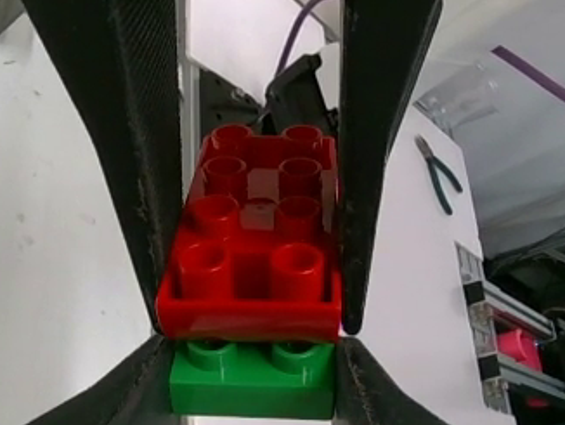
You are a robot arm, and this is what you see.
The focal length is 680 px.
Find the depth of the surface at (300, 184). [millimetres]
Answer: 141 mm
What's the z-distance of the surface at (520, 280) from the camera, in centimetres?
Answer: 302.7 cm
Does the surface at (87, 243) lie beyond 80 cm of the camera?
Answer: no
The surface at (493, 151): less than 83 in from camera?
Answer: yes
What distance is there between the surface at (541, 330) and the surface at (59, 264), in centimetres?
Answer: 86.6 cm
